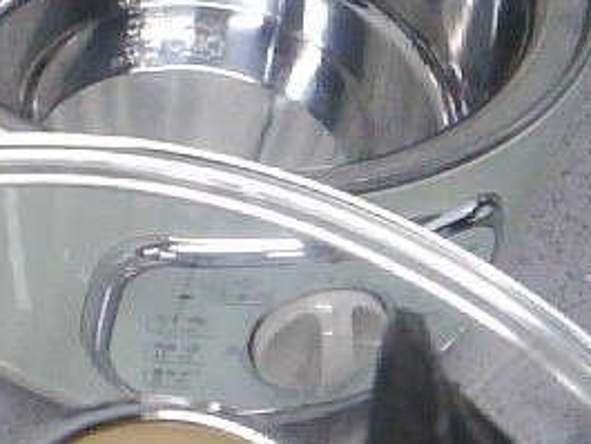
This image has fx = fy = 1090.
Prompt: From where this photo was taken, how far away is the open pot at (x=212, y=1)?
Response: 45 centimetres.

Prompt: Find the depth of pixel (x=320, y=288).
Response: 28 centimetres.

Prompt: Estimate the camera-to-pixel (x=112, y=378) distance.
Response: 31 centimetres.

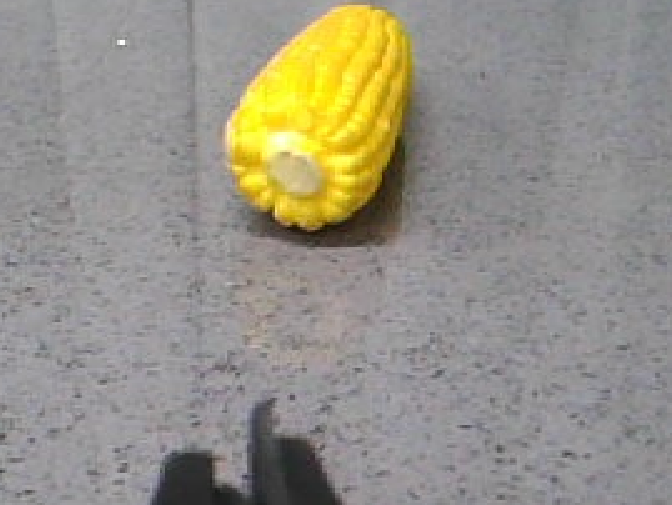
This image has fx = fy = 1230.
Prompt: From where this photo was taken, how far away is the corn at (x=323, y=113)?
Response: 37 centimetres.

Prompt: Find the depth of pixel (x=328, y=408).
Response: 30 centimetres.

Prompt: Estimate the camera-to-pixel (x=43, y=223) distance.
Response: 39 centimetres.

